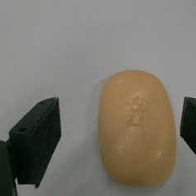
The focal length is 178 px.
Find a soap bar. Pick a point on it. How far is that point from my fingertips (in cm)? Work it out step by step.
Where the fingertips would meet: pixel (117, 109), depth: about 11.4 cm
Soap bar: pixel (137, 129), depth: about 12.6 cm
Forward = object depth - fingertip depth = 12.6 - 11.4 = 1.2 cm
Right of the fingertips: about 1.6 cm
Down from the fingertips: about 1.5 cm
Total distance = sqrt(forward^2 + right^2 + down^2) = sqrt(1.2^2 + 1.6^2 + 1.5^2) = 2.5 cm
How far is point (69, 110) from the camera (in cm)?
16.1
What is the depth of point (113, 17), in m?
0.210
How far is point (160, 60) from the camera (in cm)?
18.1
